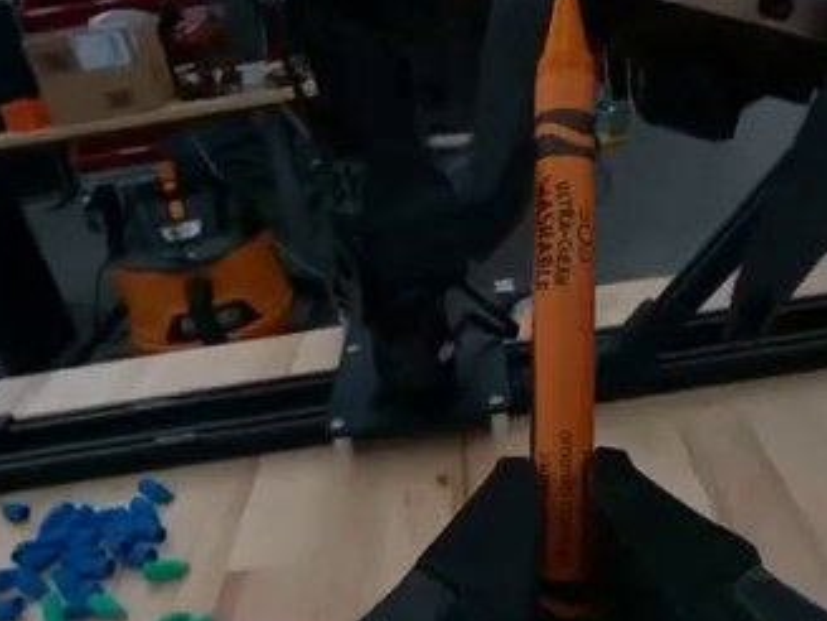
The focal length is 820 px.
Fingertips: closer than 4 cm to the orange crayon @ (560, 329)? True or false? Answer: true
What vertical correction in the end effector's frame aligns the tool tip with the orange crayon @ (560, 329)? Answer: up by 2.2 cm
